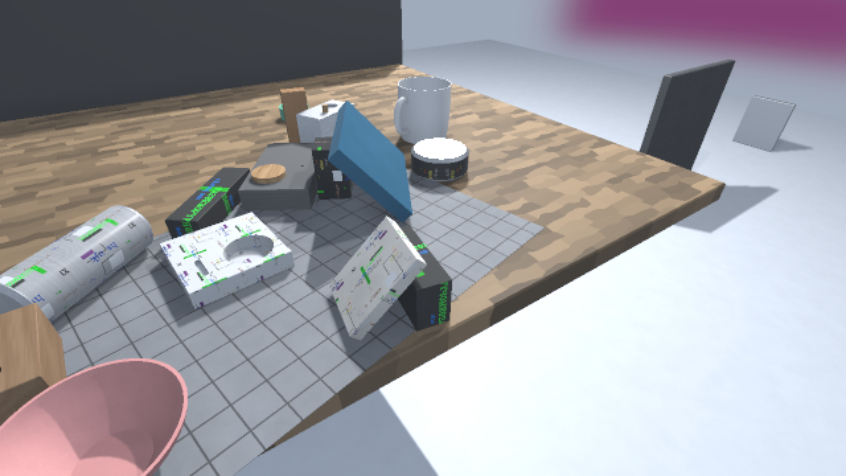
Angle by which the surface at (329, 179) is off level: 90°
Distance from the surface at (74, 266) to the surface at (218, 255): 11.6 centimeters
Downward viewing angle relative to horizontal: 35°
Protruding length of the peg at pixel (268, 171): 0.7 centimeters
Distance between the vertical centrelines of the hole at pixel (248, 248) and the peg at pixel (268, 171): 14.8 centimeters
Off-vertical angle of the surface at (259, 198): 0°
